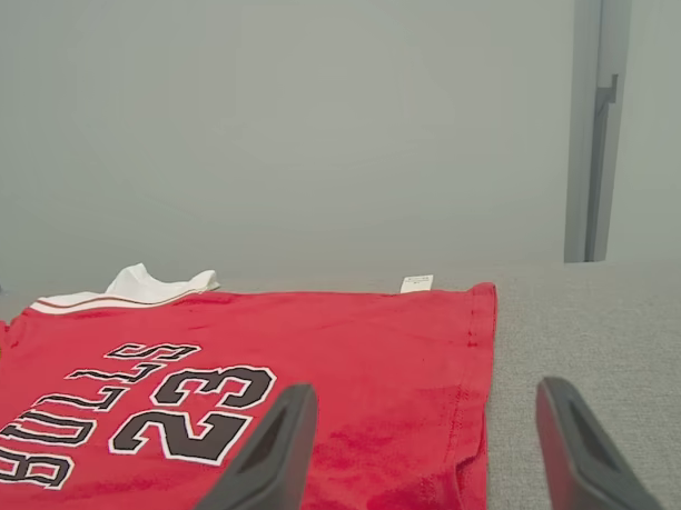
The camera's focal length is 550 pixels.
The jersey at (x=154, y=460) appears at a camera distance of 30.3cm.
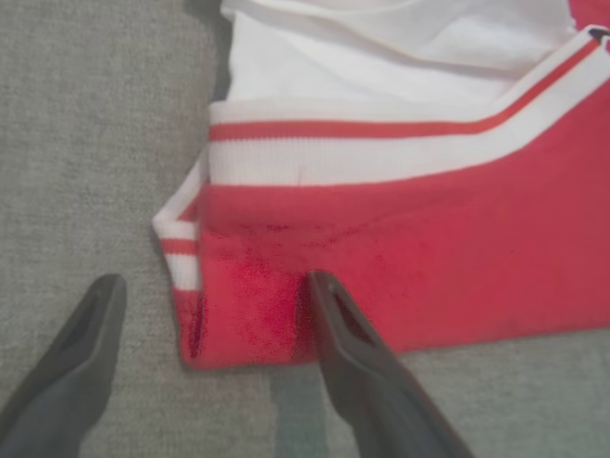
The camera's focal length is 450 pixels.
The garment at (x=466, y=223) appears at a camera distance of 14.0cm.
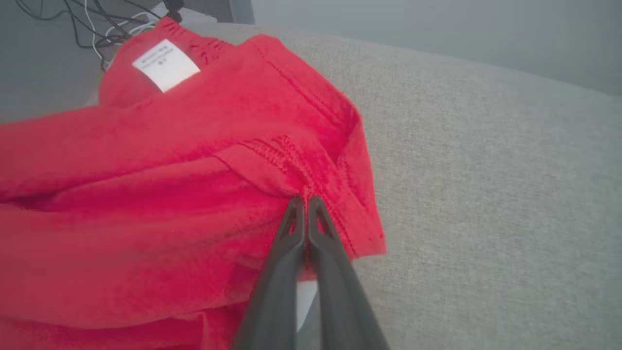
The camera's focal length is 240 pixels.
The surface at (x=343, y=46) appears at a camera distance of 22.1cm.
